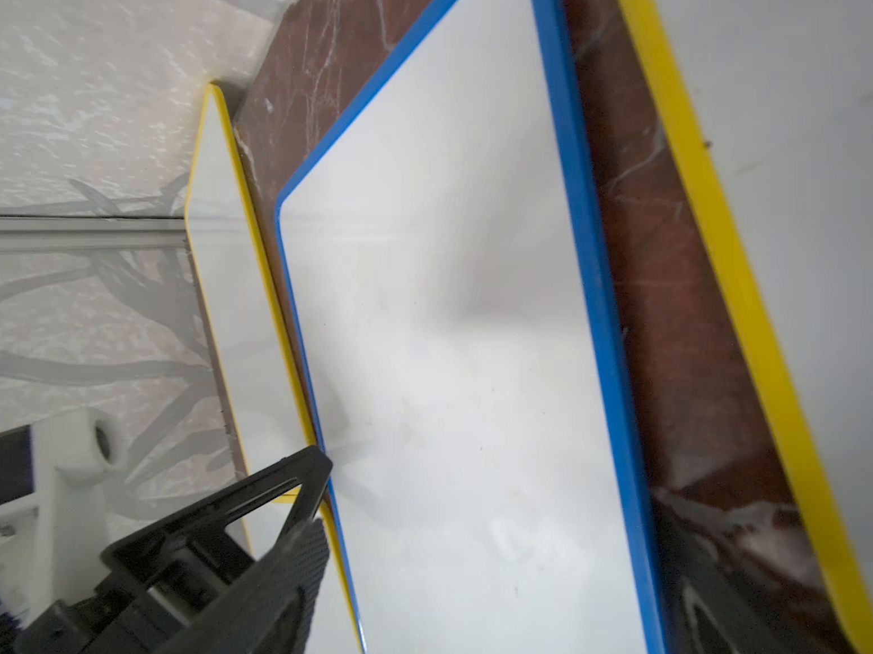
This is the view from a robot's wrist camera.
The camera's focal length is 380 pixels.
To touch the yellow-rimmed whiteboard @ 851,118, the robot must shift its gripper 2.3 inches right, 3.5 inches up and 0.3 inches forward.
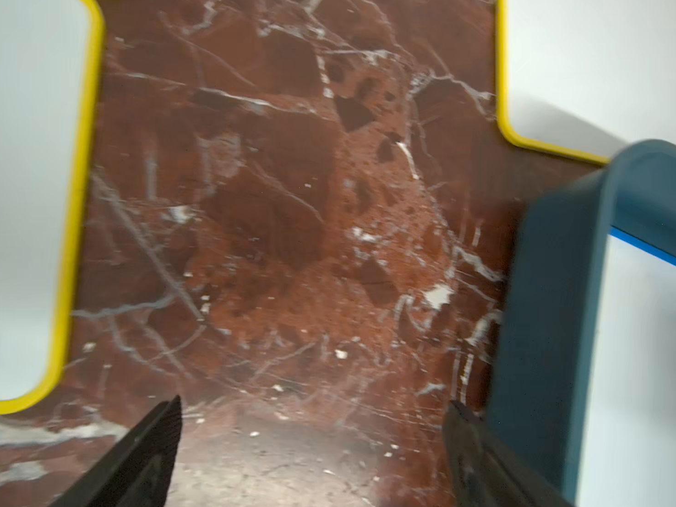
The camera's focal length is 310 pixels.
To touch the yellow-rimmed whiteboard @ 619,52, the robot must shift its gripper 11.1 inches right, 4.2 inches up and 10.2 inches forward.
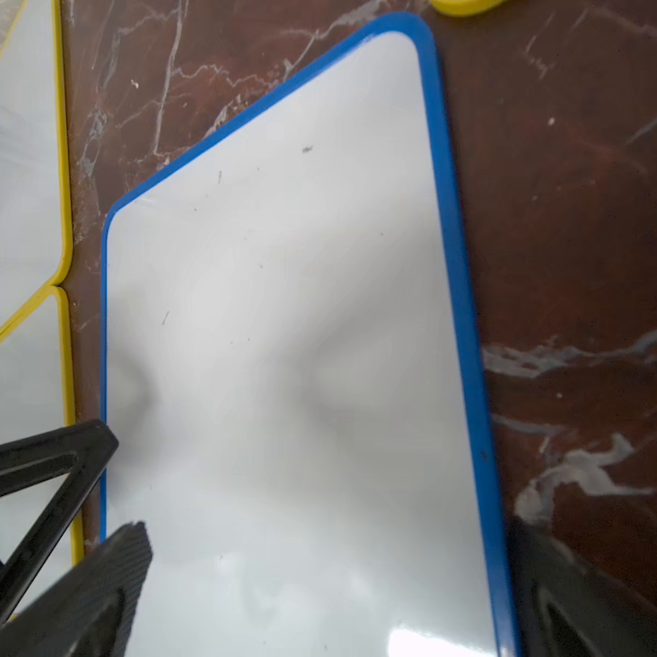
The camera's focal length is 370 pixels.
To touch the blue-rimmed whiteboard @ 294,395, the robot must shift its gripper 0.5 inches left, 0.2 inches up and 2.0 inches forward.
